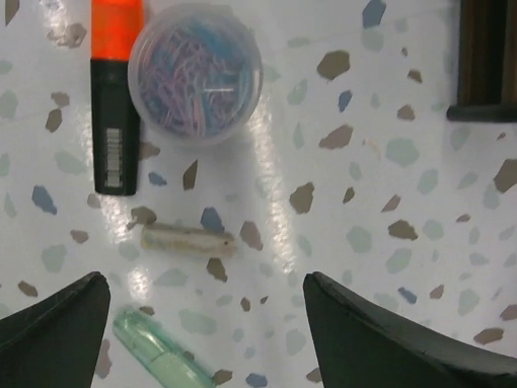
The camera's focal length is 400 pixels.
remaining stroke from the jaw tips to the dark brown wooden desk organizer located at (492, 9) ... 5 inches
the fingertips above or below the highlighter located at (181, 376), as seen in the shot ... above
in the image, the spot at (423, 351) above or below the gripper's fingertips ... below
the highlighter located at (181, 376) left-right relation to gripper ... left
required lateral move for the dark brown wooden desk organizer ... right
